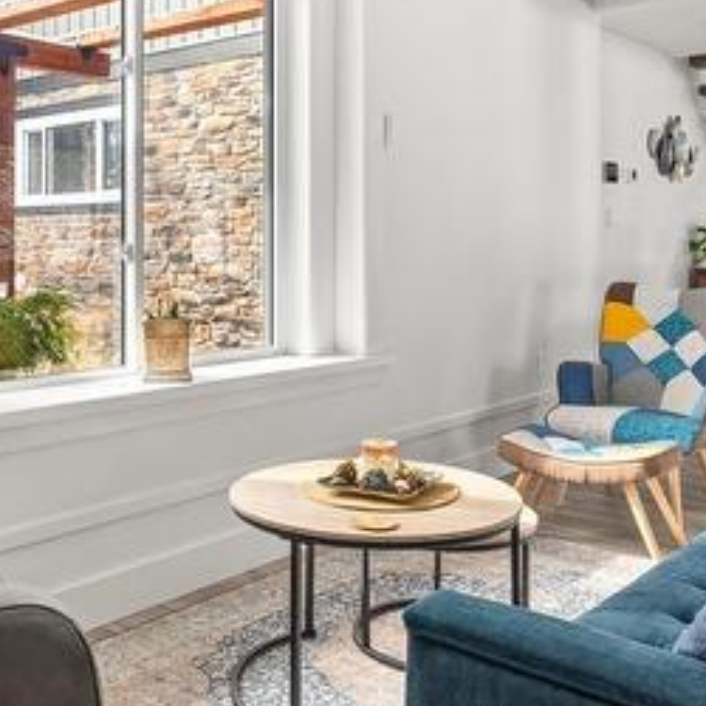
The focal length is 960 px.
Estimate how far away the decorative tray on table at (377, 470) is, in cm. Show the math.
Opposite edges: (312, 491), (460, 491)
Physical size ≈ 33.4 cm
Apparent size = 460 - 312 = 148 px
Distance = focal length · physical size / apparent size = 960 · 33.4 / 148 = 216.6 cm
